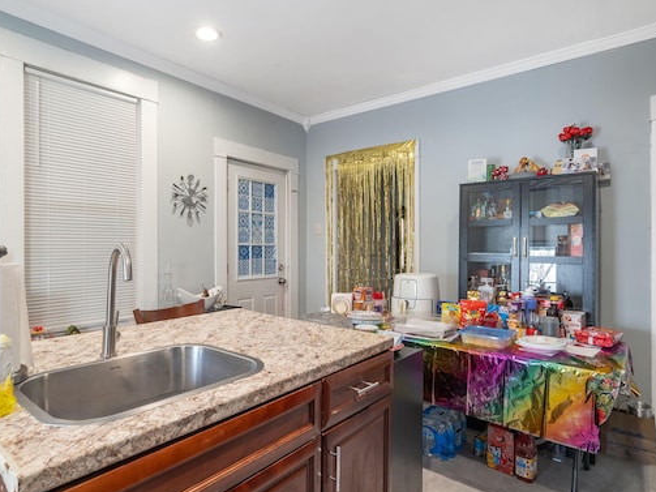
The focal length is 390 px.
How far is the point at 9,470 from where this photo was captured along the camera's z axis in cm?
56

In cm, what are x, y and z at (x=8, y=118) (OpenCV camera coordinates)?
(-187, -75, 220)

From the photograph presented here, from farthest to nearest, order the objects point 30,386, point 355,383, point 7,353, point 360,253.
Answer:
point 360,253 → point 355,383 → point 30,386 → point 7,353

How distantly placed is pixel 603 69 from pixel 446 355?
2.31 metres

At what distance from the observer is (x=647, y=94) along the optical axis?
2.73 m

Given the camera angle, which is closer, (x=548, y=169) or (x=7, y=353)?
(x=7, y=353)

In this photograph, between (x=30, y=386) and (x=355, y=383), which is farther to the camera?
(x=355, y=383)

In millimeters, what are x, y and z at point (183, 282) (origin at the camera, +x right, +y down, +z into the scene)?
(-1178, 297, 3123)

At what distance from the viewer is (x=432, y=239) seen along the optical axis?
356cm

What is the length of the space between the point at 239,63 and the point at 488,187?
212 centimetres

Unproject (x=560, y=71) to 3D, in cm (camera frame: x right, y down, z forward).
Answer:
(168, -127, 303)

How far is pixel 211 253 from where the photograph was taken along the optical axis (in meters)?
3.36

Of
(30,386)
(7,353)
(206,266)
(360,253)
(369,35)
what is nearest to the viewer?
(7,353)

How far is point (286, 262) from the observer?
4.14m

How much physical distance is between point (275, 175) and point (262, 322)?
263 cm

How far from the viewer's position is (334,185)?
4.20 metres

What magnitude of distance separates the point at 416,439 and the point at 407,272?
212 cm

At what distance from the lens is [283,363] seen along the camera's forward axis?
3.68 ft

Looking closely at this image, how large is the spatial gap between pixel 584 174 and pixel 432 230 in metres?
1.20

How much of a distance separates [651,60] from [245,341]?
3122 millimetres

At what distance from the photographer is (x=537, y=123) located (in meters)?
3.11

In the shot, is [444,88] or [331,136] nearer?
[444,88]

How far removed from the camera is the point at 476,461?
2.44 meters
